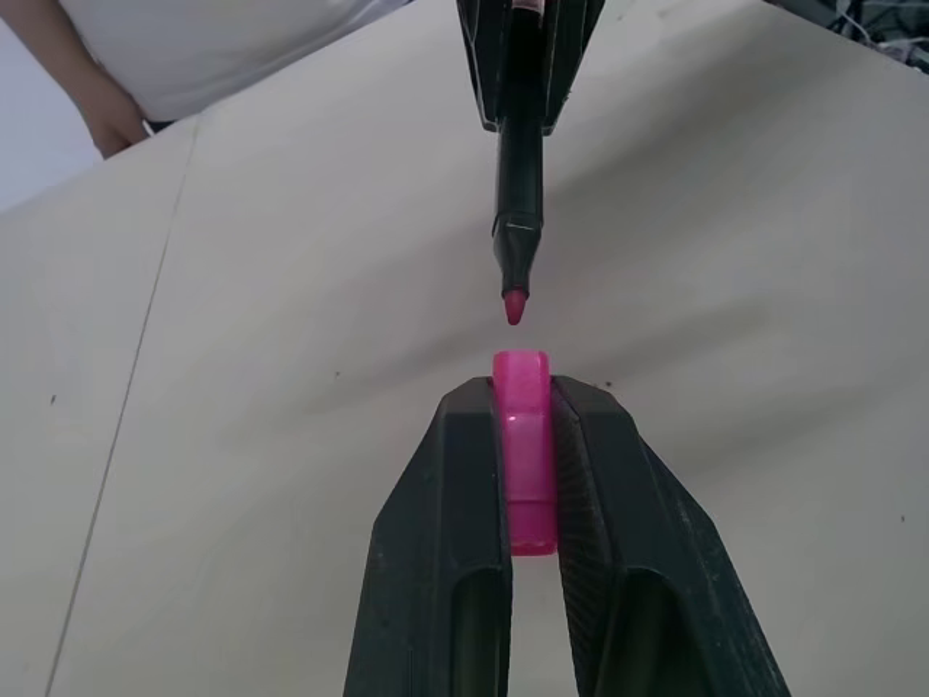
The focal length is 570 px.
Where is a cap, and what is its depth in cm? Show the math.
Location: (521, 436)
Endpoints: (519, 350), (531, 556)
Span in pixels = sqrt((531 - 519)**2 + (556 - 350)**2) = 206 px
True span ~ 3.2 cm
Distance from the camera = focal length * true span / span in pixels = 570 * 3.2 / 206 = 8.9 cm
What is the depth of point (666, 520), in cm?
6.4
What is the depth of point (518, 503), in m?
0.08
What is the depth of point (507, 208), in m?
0.11
